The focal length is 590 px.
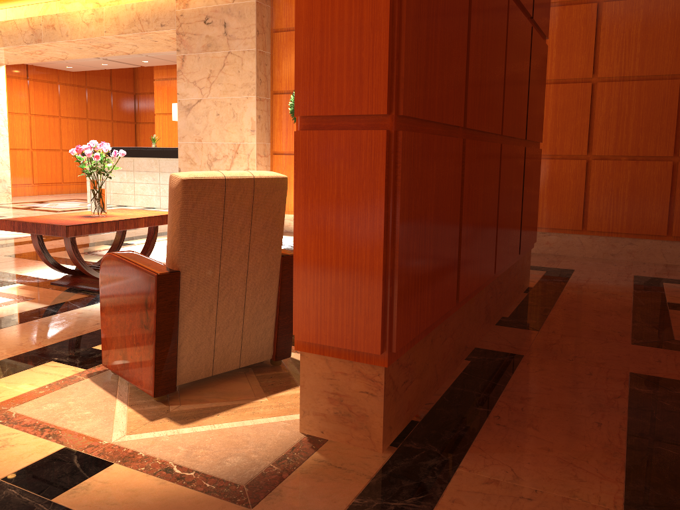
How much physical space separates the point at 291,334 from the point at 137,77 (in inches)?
596

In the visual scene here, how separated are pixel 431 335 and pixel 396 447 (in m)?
0.54

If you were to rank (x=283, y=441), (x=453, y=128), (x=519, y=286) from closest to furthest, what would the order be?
(x=283, y=441), (x=453, y=128), (x=519, y=286)

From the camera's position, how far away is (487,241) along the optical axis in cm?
316

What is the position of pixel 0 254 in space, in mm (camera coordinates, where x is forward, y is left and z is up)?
(5914, 3414, -233)

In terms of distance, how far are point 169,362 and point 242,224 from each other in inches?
25.4

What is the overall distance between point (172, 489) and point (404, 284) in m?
0.99

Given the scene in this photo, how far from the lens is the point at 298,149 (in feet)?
6.72

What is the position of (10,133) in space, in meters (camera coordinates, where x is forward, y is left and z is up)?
(13.15, 7.35, 2.18)

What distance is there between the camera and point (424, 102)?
2.10 metres

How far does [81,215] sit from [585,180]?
4.96 meters

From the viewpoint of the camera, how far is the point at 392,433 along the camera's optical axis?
7.06ft

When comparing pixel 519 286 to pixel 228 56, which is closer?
pixel 519 286

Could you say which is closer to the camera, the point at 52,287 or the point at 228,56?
the point at 52,287

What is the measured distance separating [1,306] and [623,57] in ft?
19.6

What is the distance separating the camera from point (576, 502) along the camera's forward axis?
180 cm

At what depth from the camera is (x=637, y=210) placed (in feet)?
19.9

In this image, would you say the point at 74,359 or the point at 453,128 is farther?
the point at 74,359

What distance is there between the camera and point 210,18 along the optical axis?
783 cm

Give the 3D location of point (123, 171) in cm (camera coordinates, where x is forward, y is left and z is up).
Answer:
(1148, 422, 117)

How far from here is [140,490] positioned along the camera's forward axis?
1820 mm

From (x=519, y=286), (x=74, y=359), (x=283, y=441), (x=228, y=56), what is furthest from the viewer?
(x=228, y=56)

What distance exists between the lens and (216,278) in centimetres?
251
